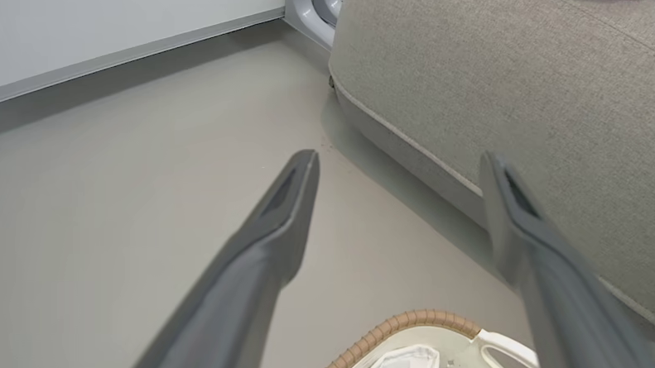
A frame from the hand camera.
Straight-line distance, the seat at 603,106 to the spot at pixel 459,279?
Options: 44 centimeters | 28 centimeters
Answer:
28 centimeters
please estimate depth for the seat at 603,106
Options: 30 centimeters | 138 centimeters | 65 centimeters
Answer:
30 centimeters
Is the spot at pixel 459,279 further away from the camera than the spot at pixel 97,334?
Options: Yes | No
Answer:
Yes
Tell me the distance from the viewpoint to the spot at pixel 243,194.
Options: 25 centimeters | 54 centimeters | 11 centimeters
Answer:
54 centimeters
How much distance separates the camera from the spot at pixel 256,35?
Options: 76 centimeters | 111 centimeters
Answer:
76 centimeters
Depth to the spot at pixel 136,218, please.
Options: 34 centimeters | 50 centimeters
Answer:
50 centimeters
Please report the distance between the lens and the spot at pixel 178,100.
Options: 18 centimeters | 116 centimeters | 63 centimeters | 34 centimeters
Answer:
63 centimeters
